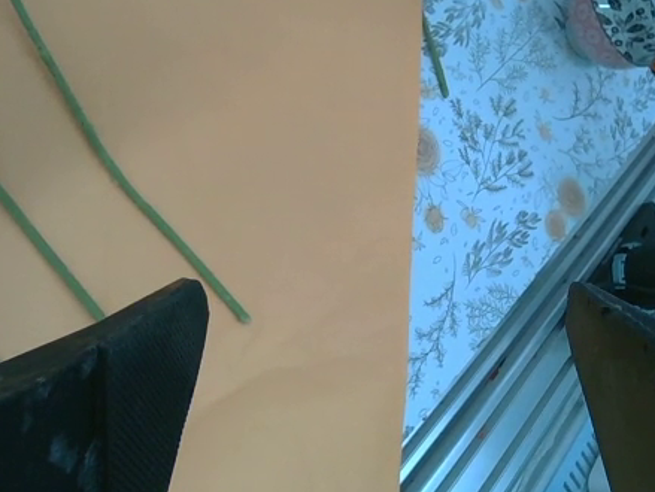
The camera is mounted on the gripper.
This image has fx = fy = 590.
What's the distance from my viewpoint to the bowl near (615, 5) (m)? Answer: 0.582m
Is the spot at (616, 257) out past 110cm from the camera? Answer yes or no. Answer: no
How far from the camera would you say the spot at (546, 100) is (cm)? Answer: 53.8cm
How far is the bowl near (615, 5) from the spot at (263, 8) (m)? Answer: 0.405m
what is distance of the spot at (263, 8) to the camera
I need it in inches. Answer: 15.7in
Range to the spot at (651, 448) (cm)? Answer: 9.7cm
